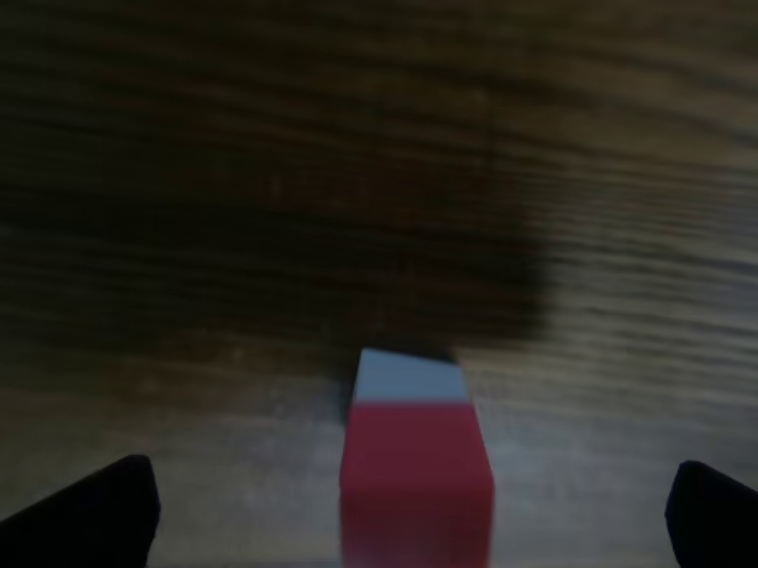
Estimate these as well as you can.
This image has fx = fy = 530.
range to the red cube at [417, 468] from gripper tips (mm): 12
